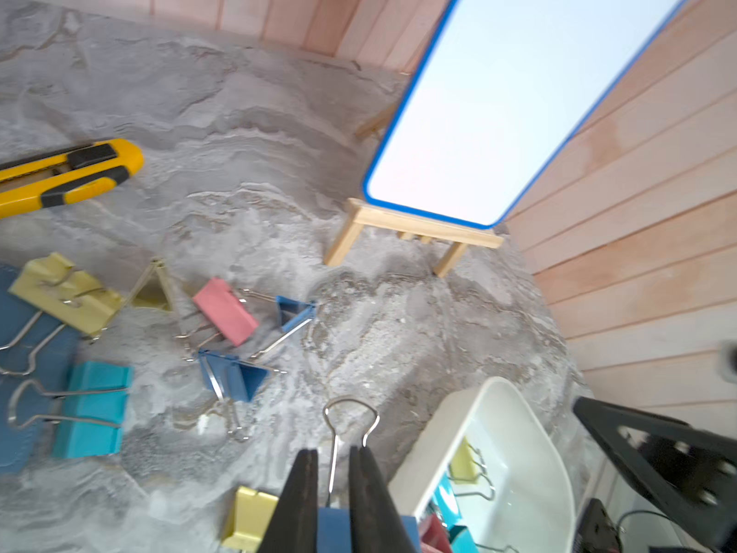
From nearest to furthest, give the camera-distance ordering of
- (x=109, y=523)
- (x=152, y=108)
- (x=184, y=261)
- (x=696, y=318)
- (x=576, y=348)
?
1. (x=109, y=523)
2. (x=184, y=261)
3. (x=152, y=108)
4. (x=696, y=318)
5. (x=576, y=348)

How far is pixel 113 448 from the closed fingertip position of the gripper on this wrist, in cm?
17.3

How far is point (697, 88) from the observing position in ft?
1.67

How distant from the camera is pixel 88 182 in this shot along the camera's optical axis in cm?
20.5

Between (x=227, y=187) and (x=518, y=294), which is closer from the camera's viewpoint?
(x=227, y=187)

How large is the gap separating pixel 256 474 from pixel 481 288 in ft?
1.33

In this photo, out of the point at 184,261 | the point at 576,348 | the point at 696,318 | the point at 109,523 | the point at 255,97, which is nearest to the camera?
the point at 109,523

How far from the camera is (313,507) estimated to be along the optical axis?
0.07 m

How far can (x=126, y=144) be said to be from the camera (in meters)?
0.23

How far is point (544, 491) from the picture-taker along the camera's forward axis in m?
0.36

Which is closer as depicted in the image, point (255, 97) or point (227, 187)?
point (227, 187)

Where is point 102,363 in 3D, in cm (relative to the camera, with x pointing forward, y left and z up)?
(17.9, 17.2, -5.2)

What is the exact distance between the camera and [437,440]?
0.29 meters

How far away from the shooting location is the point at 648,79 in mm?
533

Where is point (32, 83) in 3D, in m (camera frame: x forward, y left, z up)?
(0.218, 0.267, 0.144)

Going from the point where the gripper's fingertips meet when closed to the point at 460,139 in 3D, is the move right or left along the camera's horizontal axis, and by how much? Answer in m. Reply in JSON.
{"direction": "right", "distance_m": 0.088}

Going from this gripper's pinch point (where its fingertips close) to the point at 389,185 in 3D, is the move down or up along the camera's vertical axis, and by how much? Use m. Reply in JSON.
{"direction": "up", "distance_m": 0.127}

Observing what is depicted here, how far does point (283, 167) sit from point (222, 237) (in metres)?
0.12

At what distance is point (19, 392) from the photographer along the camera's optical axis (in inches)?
5.89

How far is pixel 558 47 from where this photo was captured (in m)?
0.26

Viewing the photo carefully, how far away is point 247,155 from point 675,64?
24.88 inches

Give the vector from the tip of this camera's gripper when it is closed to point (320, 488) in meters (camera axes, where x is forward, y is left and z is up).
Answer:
(0.156, 0.030, -0.112)

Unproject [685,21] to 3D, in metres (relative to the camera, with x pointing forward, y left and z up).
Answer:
(0.504, -0.446, 0.340)

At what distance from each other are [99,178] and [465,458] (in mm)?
409

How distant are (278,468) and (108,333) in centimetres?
15.7

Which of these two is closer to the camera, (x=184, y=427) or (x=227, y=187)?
(x=184, y=427)

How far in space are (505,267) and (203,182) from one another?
0.51 meters
